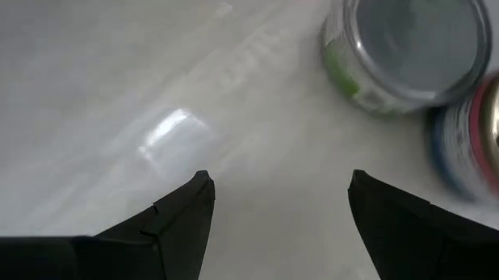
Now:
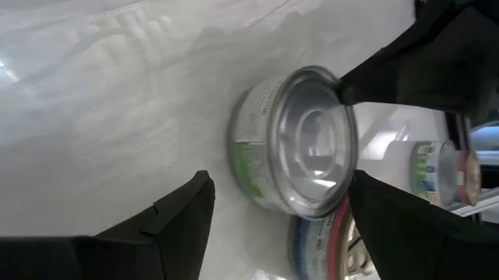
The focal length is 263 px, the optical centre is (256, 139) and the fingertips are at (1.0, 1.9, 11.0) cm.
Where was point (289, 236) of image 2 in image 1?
[425, 142]
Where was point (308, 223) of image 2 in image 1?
[443, 120]
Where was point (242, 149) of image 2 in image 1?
[331, 50]
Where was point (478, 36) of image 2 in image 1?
out of view
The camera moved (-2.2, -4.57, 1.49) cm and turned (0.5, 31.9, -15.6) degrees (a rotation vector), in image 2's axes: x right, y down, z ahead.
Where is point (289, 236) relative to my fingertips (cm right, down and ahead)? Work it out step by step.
Match in image 1: (425, 142)
Lens distortion: small
Without the rotation = (425, 142) rotated by (-0.5, -31.9, 15.6) degrees = (255, 164)
Parallax in y = 164 - 236 = -72 px
Pixels from centre = 164 - 139 = 25 px
Depth = (focal length × move down - pixels from centre × move ahead) / parallax = (263 × (-4.57) - 25 × 1.49) / (-72) = (-1201.91 - 37.25) / (-72) = -1239.16 / (-72) = 17.2 cm
Right of the camera = (x - centre x) × depth / focal length = (289 - 256) × 17.2 / 263 = 2.2 cm
Down from the camera = (y - centre y) × depth / focal length = (236 - 139) × 17.2 / 263 = 6.3 cm
From the fingertips = (right, down, depth) - fingertips = (2.2, 6.3, 17.2) - (1.0, 1.9, 11.0) = (1.2, 4.4, 6.2) cm
Between the fingers? no
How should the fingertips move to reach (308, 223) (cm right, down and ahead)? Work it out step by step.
Match in image 1: (443, 120)
Lens distortion: small
Without the rotation = (443, 120) rotated by (-0.5, -31.9, 15.6) degrees = (272, 149)
Parallax in y = 149 - 223 = -74 px
Pixels from centre = 149 - 139 = 10 px
Depth = (focal length × move down - pixels from centre × move ahead) / parallax = (263 × (-4.57) - 10 × 1.49) / (-74) = (-1201.91 - 14.9) / (-74) = -1216.81 / (-74) = 16.4 cm
Right of the camera = (x - centre x) × depth / focal length = (308 - 256) × 16.4 / 263 = 3.2 cm
Down from the camera = (y - centre y) × depth / focal length = (223 - 139) × 16.4 / 263 = 5.2 cm
From the fingertips = (right, down, depth) - fingertips = (3.2, 5.2, 16.4) - (1.0, 1.9, 11.0) = (2.2, 3.3, 5.4) cm
Between the fingers? no
